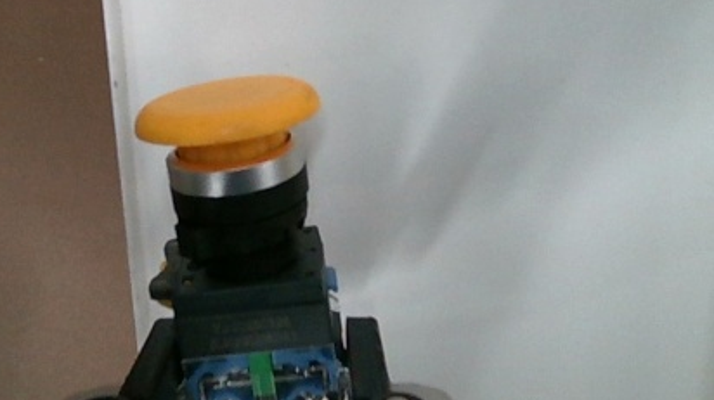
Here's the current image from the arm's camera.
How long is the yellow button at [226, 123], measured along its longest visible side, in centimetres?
4.1
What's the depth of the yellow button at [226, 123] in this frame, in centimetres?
14.2
